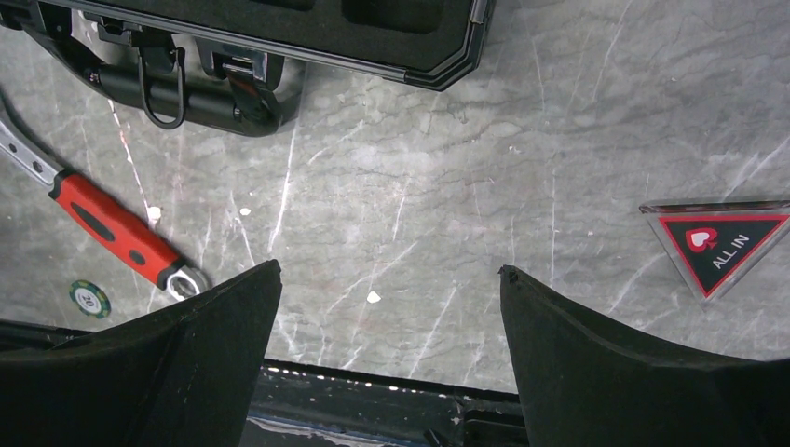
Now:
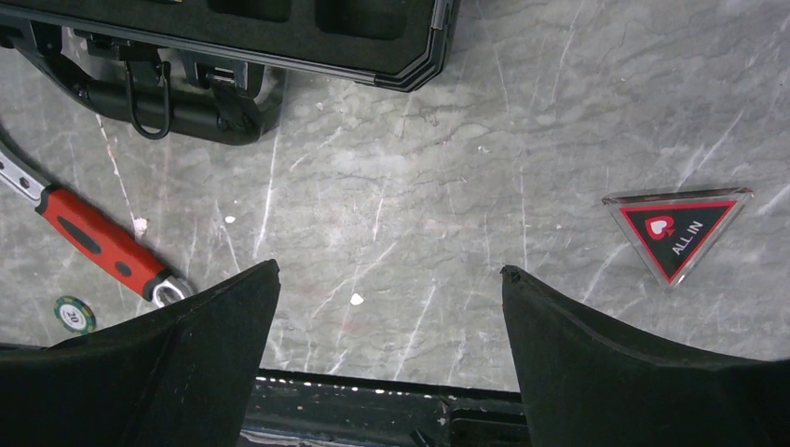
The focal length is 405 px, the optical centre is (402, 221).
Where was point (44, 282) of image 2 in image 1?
[59, 266]
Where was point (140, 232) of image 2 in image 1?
[153, 220]
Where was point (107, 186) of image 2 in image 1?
[120, 173]
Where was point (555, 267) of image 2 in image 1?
[583, 275]
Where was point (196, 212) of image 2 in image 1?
[210, 203]
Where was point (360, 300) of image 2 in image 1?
[377, 298]
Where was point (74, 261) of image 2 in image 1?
[88, 246]
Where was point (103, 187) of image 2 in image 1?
[116, 174]
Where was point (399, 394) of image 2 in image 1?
[413, 392]
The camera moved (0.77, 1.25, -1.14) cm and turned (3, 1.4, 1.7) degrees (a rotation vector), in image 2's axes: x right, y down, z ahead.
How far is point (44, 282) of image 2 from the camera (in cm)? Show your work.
Same point in image 1: (59, 266)
Lens distortion: small
Corrected for the turn = (59, 266) rotated by (-3, -1.4, -1.7) degrees = (41, 299)
Shift in y = 299 - 282 = 17 px
Pixels from centre = 299 - 221 = 78 px
Depth = (focal length * move down - pixels from centre * move ahead) / shift = (405 * 1.25 - 78 * (-1.14)) / 17 = (506.25 - (-88.92)) / 17 = 595.17 / 17 = 35.0 cm
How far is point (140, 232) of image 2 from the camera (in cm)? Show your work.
Same point in image 1: (153, 220)
Lens distortion: small
Corrected for the turn = (153, 220) rotated by (-3, -1.4, -1.7) degrees = (139, 249)
Shift in y = 249 - 232 = 17 px
Pixels from centre = 249 - 221 = 28 px
Depth = (focal length * move down - pixels from centre * move ahead) / shift = (405 * 1.25 - 28 * (-1.14)) / 17 = (506.25 - (-31.92)) / 17 = 538.17 / 17 = 31.7 cm
